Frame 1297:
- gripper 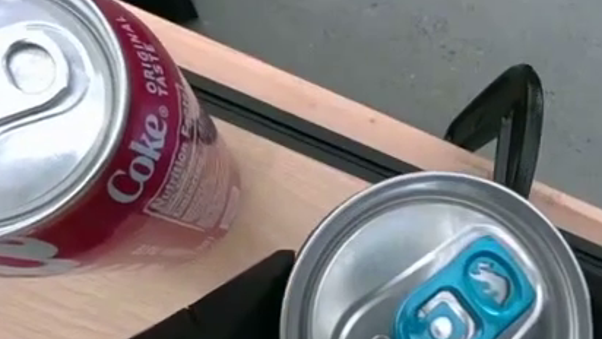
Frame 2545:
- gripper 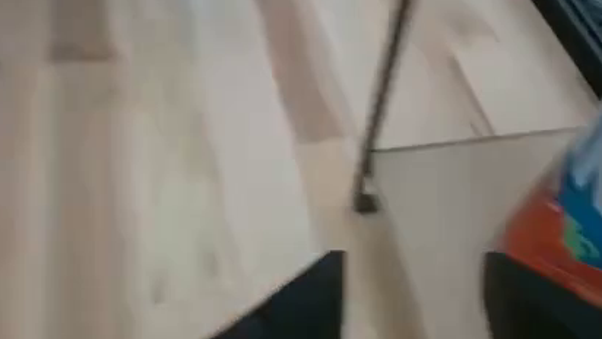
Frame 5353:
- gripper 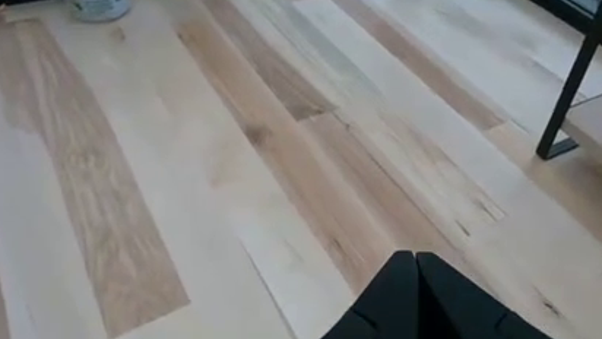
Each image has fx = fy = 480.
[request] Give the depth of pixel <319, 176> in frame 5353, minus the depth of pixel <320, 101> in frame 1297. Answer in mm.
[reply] 99 mm
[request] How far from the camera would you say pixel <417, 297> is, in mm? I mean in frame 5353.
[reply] about 79 mm
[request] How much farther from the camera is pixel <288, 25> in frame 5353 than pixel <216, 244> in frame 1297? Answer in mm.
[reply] 300 mm
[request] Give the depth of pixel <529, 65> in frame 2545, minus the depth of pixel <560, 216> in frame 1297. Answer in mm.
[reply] 98 mm
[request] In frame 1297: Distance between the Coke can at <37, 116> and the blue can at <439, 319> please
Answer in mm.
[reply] about 80 mm
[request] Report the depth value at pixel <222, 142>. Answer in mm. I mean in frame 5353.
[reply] about 386 mm
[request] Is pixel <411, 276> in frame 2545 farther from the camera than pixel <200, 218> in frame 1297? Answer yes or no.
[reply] yes
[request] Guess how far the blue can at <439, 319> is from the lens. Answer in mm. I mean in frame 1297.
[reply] about 73 mm
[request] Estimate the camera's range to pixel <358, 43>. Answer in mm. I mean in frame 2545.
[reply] about 341 mm
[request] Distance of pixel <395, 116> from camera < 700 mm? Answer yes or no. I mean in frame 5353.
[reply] yes
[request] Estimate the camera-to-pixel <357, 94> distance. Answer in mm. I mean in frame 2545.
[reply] about 314 mm
